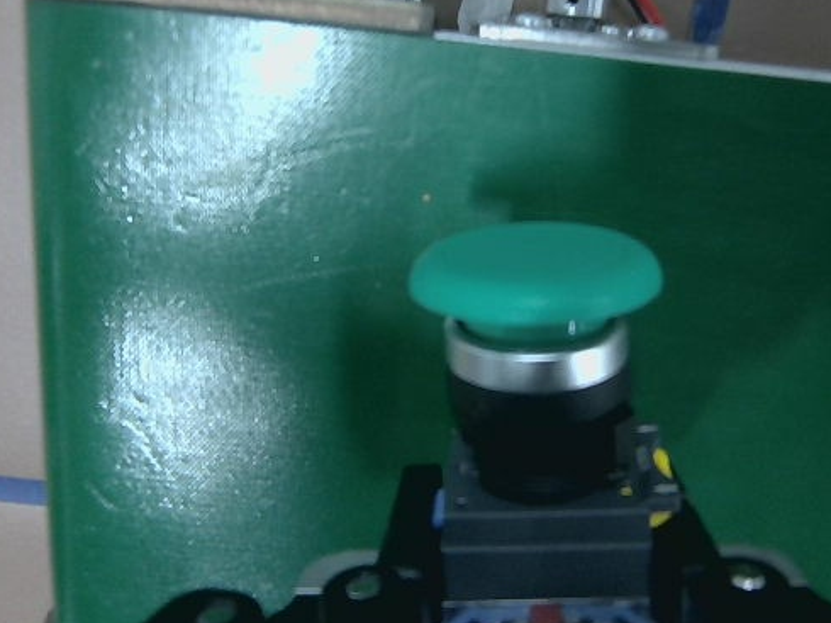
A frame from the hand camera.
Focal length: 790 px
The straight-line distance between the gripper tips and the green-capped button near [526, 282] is 2.3 in.
